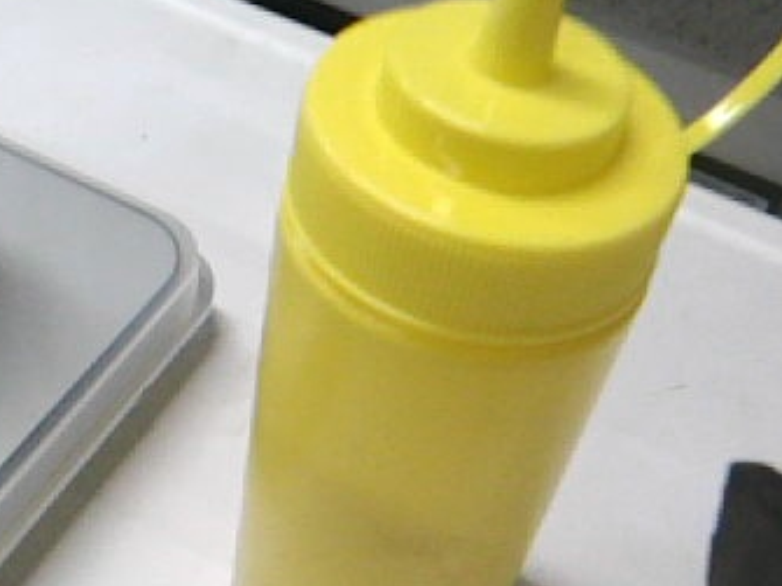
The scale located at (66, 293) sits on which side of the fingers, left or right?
Left for the scale located at (66, 293).
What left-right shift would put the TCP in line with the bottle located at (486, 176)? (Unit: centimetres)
From here, 1.9cm right.
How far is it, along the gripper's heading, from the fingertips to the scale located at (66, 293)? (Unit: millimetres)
Still 184mm.
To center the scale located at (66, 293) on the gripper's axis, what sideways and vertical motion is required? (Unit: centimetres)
Move the gripper 7.5cm left and 5.0cm down.
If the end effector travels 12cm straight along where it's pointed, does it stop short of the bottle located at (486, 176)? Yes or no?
no
